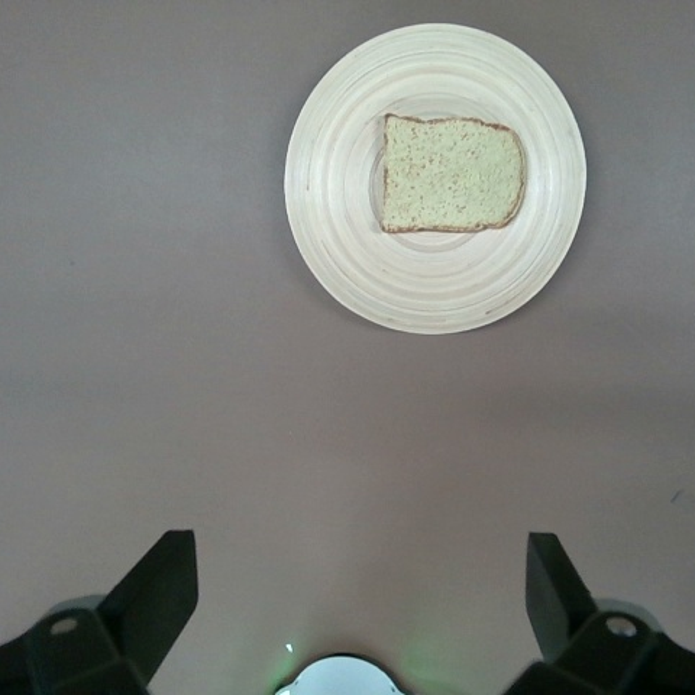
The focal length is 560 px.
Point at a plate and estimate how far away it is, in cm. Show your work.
Location: (416, 281)
Edges: (284, 179), (585, 179)
Size in pixels = 585 - 284 = 301 px
Physical size: about 30.1 cm
Depth = focal length * physical size / size in pixels = 560 * 30.1 / 301 = 56.0 cm
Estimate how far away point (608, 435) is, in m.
0.65
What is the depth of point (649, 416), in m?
0.64
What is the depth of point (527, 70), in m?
0.54
